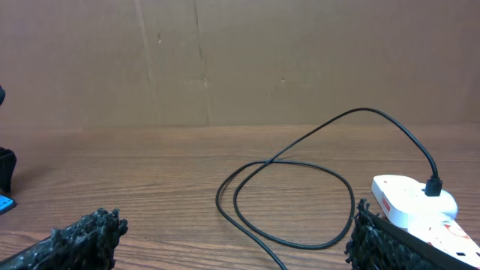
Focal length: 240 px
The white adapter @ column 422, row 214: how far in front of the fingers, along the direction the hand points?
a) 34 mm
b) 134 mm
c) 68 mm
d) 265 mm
b
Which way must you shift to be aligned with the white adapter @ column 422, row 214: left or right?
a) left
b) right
b
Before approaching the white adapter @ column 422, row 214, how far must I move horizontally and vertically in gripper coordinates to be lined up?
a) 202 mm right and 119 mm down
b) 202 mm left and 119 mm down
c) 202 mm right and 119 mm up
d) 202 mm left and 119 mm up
a
